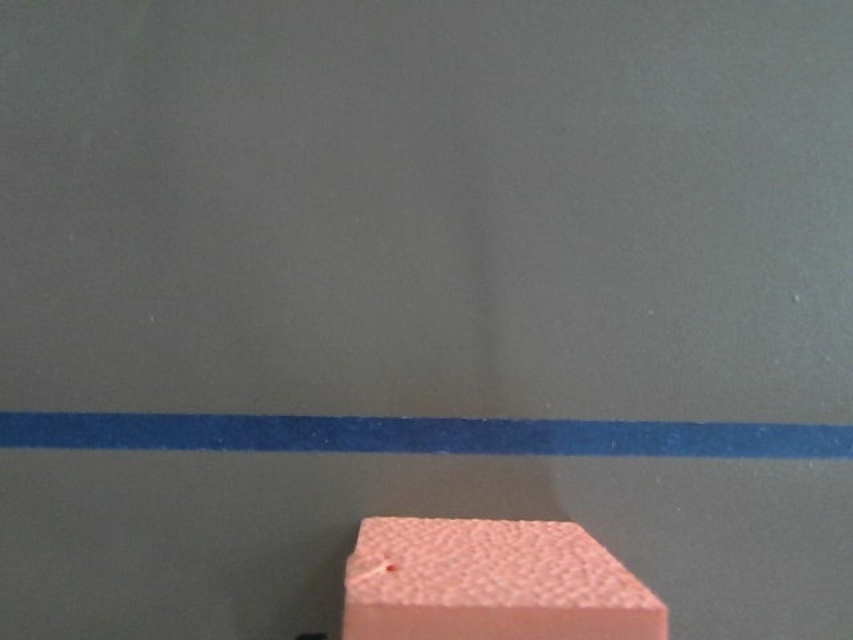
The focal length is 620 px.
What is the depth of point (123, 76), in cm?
17.5
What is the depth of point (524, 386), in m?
0.174
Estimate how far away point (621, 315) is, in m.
0.177
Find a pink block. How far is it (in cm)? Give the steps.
Position in the image: (428, 579)
Edges: (345, 578), (636, 578)
Apparent size = 636 - 345 = 291 px
Actual size ≈ 6.1 cm
Depth = focal length × actual size / apparent size = 620 × 6.1 / 291 = 13.0 cm
